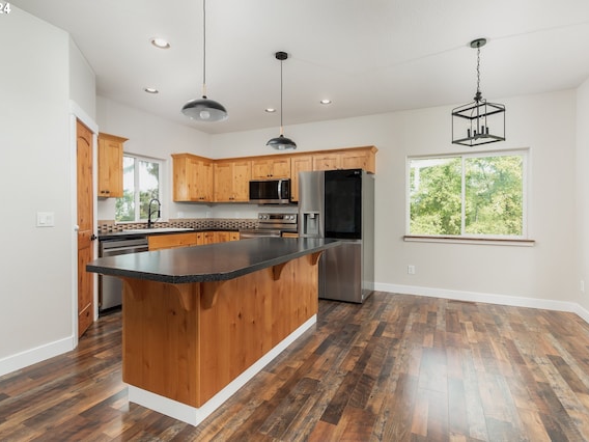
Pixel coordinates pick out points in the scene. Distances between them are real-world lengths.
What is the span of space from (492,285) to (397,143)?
2.45 meters

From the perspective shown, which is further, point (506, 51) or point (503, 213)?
point (503, 213)

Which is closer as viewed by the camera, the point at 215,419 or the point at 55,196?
the point at 215,419

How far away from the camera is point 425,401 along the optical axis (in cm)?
208

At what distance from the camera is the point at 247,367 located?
2.30m

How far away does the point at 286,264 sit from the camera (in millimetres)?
2828

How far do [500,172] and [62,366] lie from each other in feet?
17.9

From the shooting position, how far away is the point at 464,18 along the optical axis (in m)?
2.54

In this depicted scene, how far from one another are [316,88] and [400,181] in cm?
193

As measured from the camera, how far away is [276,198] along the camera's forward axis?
548 cm

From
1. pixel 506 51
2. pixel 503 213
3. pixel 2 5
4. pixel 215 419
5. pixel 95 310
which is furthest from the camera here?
pixel 503 213

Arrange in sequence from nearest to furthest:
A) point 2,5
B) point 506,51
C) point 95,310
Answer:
point 2,5 → point 506,51 → point 95,310

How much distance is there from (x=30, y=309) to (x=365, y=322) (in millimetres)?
3169

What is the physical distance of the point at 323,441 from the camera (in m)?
1.70

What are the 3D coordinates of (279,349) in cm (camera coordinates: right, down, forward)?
(-13, 113, 278)

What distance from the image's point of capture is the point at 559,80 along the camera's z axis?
12.2 ft

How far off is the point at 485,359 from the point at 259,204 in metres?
4.28

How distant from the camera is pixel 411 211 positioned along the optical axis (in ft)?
16.3

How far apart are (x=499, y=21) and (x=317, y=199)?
2838 millimetres

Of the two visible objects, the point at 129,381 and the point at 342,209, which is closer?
the point at 129,381

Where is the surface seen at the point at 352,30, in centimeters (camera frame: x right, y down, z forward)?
(50, -165, 274)

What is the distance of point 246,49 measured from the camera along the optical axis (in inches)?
120

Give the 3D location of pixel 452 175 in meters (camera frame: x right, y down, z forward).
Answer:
(2.37, -0.68, 4.73)
